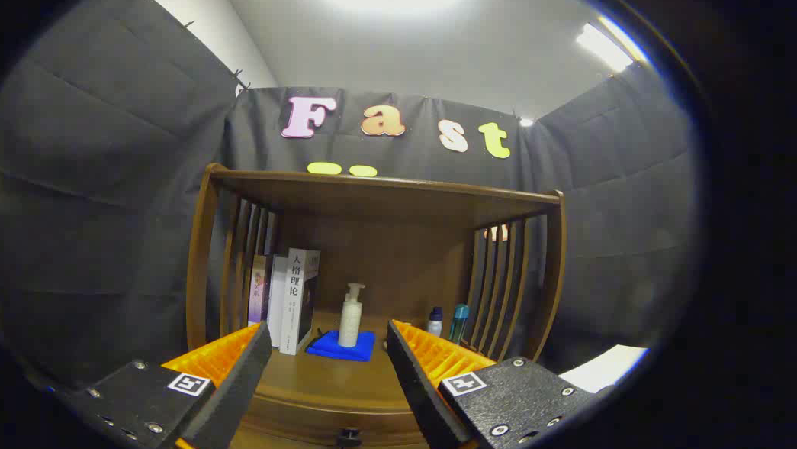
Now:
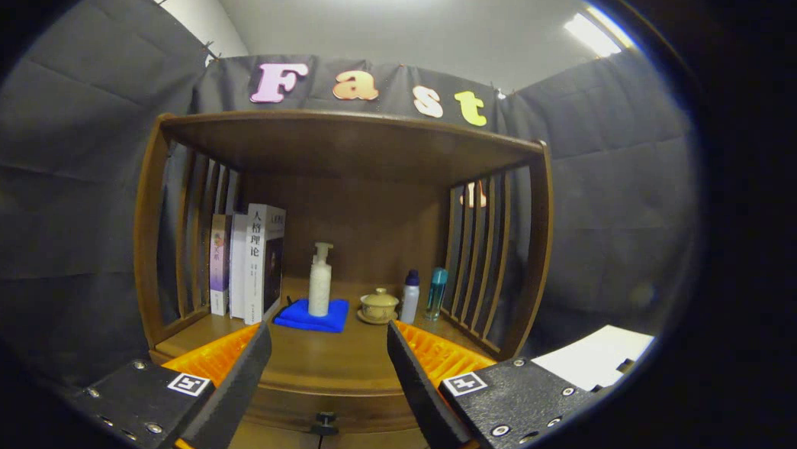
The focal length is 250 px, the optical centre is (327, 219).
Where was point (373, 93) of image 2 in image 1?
[400, 129]
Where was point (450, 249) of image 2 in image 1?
[472, 286]
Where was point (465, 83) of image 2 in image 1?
[488, 114]
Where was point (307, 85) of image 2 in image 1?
[336, 120]
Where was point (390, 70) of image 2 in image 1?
[415, 103]
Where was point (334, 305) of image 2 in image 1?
[362, 337]
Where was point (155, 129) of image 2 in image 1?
[205, 178]
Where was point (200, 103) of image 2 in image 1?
[232, 135]
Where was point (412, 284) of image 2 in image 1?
[435, 319]
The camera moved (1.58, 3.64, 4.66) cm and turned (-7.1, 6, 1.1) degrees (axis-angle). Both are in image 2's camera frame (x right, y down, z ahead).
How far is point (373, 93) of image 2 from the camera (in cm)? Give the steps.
Match in image 1: (400, 129)
Lens distortion: too large to triangulate
Depth ~ 107.2 cm
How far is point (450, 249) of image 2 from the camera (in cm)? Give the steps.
Match in image 1: (472, 286)
Lens distortion: too large to triangulate
Depth ~ 53.0 cm
